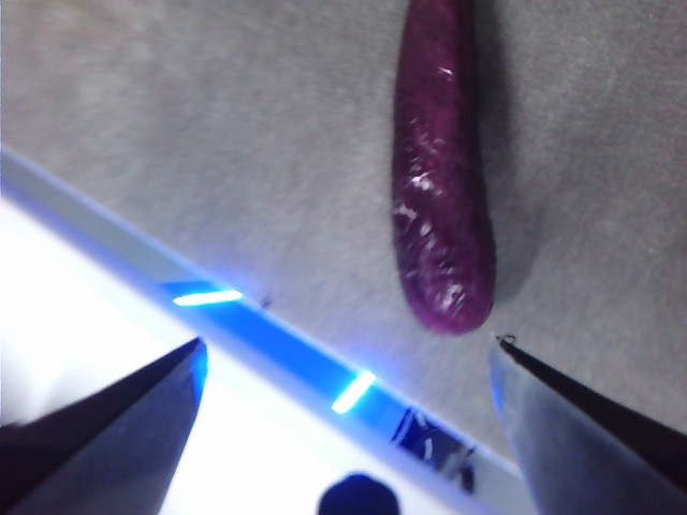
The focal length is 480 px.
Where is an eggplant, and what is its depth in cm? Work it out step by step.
Pixel: (442, 225)
Edges: (393, 170), (479, 163)
Apparent span = √((479 - 393)² + (170 - 163)²) = 86 px
Physical span ≈ 3.3 cm
Depth = focal length · physical span / apparent span = 480 · 3.3 / 86 = 18.4 cm
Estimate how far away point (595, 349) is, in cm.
20.5
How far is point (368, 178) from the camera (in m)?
0.23
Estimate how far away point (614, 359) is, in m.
0.20
